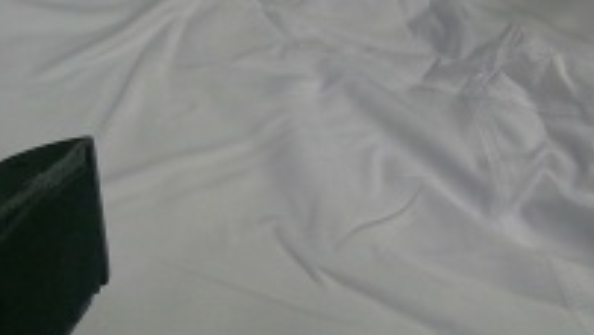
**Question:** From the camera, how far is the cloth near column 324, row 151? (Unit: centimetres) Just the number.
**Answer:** 23.0

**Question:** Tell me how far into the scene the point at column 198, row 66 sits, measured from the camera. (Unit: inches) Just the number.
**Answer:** 10.3

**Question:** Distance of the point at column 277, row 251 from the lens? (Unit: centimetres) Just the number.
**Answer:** 19.8

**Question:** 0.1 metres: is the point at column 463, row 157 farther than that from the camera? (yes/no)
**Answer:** yes

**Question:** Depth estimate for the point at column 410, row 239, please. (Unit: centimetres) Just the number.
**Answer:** 20.3

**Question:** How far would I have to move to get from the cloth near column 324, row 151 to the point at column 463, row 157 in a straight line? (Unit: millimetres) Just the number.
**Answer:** 50

